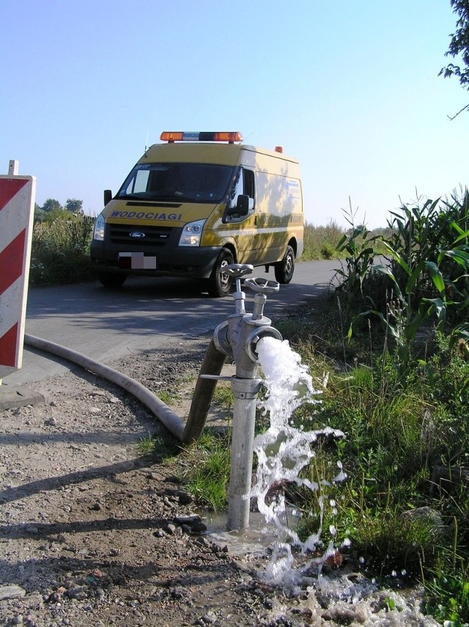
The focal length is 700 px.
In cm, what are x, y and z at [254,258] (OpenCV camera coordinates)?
(36, -99, 1270)

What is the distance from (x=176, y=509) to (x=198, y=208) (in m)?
8.03

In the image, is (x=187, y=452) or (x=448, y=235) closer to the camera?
(x=187, y=452)

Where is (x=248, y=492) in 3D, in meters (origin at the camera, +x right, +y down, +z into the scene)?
(0.07, 0.84, 3.29)

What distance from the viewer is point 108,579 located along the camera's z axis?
110 inches

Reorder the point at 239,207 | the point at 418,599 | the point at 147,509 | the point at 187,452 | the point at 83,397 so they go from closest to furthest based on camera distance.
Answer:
the point at 418,599 → the point at 147,509 → the point at 187,452 → the point at 83,397 → the point at 239,207

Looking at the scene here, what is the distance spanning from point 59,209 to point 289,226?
1107 cm

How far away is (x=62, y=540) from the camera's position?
3094mm

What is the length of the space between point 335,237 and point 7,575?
29.9 meters

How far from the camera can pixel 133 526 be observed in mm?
3285

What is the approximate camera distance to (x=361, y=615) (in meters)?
2.69

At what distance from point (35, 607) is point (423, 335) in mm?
5700

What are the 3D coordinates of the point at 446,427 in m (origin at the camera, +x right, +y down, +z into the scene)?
(1.21, 0.65, 4.02)

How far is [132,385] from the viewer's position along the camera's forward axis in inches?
205

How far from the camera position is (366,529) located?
3.16 metres

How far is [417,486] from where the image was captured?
12.3 feet

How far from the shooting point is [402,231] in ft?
23.7

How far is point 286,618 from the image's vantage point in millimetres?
2617

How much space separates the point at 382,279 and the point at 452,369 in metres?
3.82

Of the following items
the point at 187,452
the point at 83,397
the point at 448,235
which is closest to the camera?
the point at 187,452

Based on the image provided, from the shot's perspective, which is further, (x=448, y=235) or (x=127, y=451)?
(x=448, y=235)

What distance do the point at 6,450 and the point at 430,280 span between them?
500 centimetres

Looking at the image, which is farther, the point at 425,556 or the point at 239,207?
the point at 239,207
